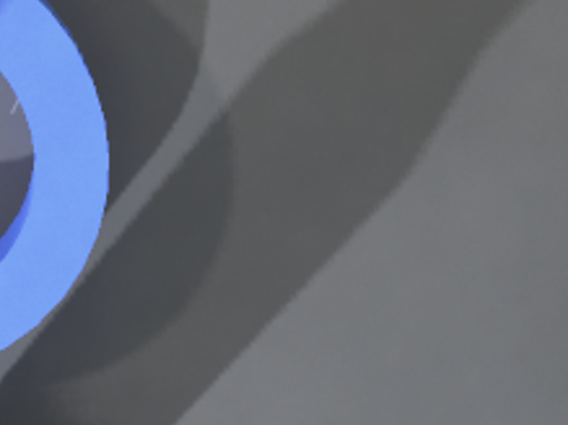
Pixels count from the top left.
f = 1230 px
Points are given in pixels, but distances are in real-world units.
Input: How far is the spot at (488, 382) from the spot at (97, 19)?
Output: 15.5 cm
Input: Camera distance of the spot at (3, 68)?
Output: 29.3 cm
Input: how far away is the spot at (92, 200) from the camera in this shot
Output: 30.5 cm
Input: Depth comparison between the spot at (97, 19) and the spot at (488, 382): which is farther?
Output: the spot at (488, 382)
Input: How far off is the spot at (366, 14) from whoever took this picture?
Output: 33.1 cm
